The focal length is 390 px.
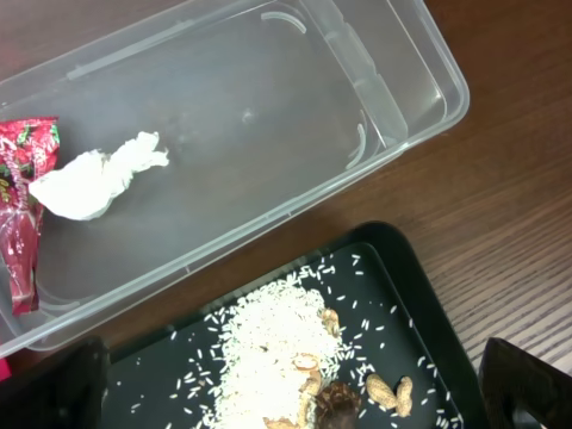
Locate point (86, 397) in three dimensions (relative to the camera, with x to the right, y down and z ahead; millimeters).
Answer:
(-45, 41, 87)

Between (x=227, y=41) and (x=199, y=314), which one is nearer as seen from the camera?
(x=199, y=314)

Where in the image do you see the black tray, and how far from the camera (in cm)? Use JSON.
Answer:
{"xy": [423, 316], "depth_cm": 27.4}

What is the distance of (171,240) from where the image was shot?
0.285m

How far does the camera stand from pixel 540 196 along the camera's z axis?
0.316 meters

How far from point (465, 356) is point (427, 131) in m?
0.149

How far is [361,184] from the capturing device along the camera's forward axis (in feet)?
1.003

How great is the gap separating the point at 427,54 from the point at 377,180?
10.7 cm

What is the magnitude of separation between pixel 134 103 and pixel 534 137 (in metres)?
0.332

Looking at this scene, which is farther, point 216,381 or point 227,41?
point 227,41

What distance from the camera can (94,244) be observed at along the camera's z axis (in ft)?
0.920

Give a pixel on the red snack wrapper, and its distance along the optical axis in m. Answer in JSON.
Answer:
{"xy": [13, 196], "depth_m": 0.268}

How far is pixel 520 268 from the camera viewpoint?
11.95 inches

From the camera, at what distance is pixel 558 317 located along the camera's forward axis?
0.299m

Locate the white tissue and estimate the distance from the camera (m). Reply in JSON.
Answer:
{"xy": [95, 180], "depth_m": 0.253}

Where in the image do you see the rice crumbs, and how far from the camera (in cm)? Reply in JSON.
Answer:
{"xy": [268, 346], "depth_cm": 27.7}

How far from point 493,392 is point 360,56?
0.914 ft

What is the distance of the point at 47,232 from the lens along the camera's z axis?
0.279 metres

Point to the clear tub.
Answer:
(395, 82)

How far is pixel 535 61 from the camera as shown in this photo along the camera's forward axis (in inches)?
13.34

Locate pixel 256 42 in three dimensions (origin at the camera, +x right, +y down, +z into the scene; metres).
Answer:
(-0.024, -0.141, 0.316)

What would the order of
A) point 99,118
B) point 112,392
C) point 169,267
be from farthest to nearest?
point 99,118 > point 112,392 > point 169,267
